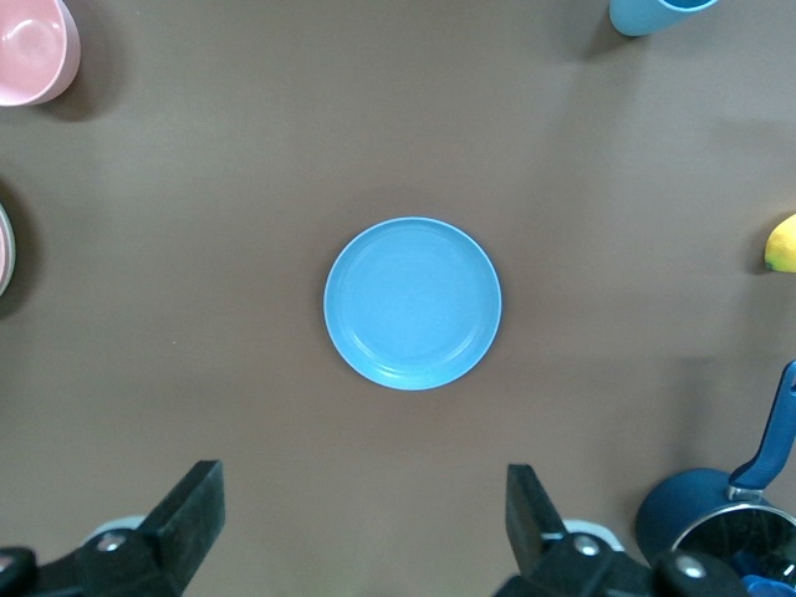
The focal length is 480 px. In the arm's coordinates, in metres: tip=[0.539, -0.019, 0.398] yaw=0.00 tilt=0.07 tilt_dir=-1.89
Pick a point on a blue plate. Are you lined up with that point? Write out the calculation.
Blue plate: pixel (411, 305)
Going straight down, the gripper lands at: (396, 289)
Offset right in the image ~ 0.016 m
Offset up in the image ~ -0.019 m
Image right, in the arm's axes = (cos(yaw), sin(yaw)) = (cos(0.00), sin(0.00)) = (1.000, 0.000)
Image up, in the arm's axes = (-sin(yaw), cos(yaw)) = (0.000, 1.000)
Move = offset right * image right + offset up * image up = 0.016 * (1.000, 0.000) + (-0.019) * (0.000, 1.000) = (0.016, -0.019) m
New position = tip + move = (0.539, -0.019) + (0.016, -0.019) = (0.555, -0.038) m
Length of the move = sqrt(0.016**2 + (-0.019)**2) = 0.025 m
Lined up (within 0.02 m)? 0.025 >= 0.02, so no
